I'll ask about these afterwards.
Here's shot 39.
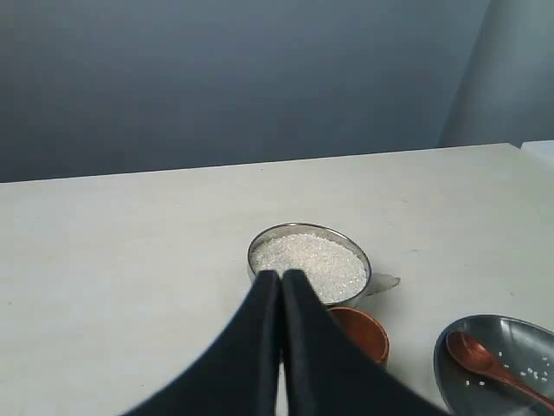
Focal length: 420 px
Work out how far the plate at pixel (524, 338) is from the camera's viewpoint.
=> Depth: 48 centimetres.
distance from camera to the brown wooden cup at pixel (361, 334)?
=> Approximately 40 centimetres.
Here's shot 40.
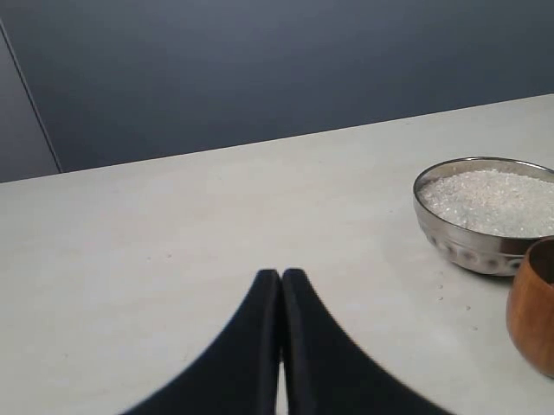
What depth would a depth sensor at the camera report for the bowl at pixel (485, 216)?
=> It's roughly 37 centimetres from the lens.
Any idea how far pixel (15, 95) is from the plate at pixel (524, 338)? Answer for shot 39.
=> 91 centimetres
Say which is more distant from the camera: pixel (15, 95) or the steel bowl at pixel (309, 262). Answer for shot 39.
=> The more distant is pixel (15, 95).
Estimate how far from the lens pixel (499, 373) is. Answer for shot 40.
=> It's 29 centimetres away.
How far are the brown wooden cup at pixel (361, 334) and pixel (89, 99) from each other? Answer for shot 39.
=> About 71 centimetres.
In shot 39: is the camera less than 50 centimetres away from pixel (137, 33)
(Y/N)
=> N.
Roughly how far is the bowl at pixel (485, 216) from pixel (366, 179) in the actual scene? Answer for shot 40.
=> 20 centimetres or so.
